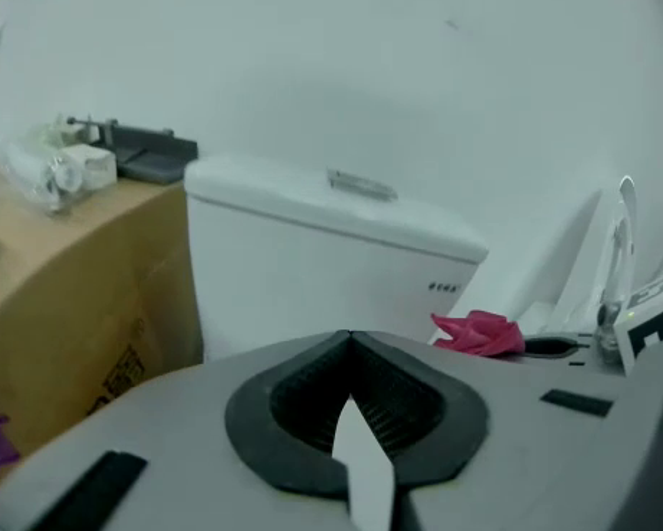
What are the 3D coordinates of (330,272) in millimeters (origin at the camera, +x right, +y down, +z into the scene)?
(-2, 8, 246)

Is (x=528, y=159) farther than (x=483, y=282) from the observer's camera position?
No

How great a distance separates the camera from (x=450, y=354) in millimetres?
85

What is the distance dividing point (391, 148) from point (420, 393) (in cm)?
39.9

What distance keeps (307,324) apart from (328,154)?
0.29 m

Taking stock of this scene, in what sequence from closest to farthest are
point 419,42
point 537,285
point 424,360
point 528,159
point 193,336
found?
point 424,360
point 419,42
point 528,159
point 193,336
point 537,285

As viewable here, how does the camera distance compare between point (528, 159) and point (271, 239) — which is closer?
point (271, 239)

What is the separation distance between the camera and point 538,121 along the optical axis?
0.30 m

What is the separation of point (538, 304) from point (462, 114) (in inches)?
28.81

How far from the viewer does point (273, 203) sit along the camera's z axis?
19.8 cm

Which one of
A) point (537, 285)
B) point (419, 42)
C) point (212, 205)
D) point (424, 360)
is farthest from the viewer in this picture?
point (537, 285)

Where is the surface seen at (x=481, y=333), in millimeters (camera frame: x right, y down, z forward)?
(123, 61, 160)

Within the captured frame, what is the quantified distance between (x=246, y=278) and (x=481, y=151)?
19.27 inches

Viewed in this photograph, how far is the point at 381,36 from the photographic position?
9.38 inches

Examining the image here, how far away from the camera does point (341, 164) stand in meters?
0.38

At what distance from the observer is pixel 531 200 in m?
0.41

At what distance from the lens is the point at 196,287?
0.885 feet

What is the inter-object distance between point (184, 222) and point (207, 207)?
0.23 m

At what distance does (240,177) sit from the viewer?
192mm

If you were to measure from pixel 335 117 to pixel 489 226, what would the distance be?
44.2 centimetres

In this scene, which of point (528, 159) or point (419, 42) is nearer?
point (419, 42)

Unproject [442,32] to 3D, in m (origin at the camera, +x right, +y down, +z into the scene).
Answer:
(0.197, -0.409, 0.221)

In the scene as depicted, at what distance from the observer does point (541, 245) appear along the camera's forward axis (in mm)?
490
